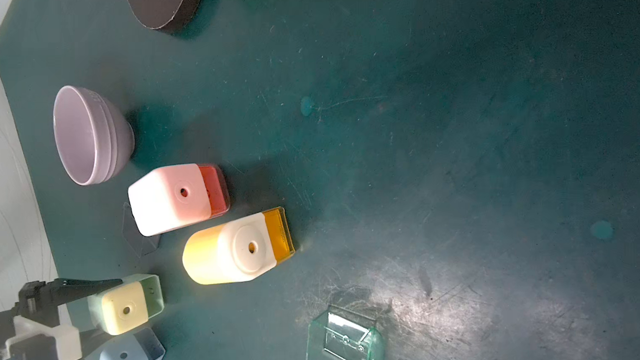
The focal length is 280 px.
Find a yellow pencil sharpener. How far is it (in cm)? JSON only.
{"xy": [137, 294], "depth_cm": 39.1}
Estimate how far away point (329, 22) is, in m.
0.23
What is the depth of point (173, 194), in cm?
26.2
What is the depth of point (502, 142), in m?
0.18
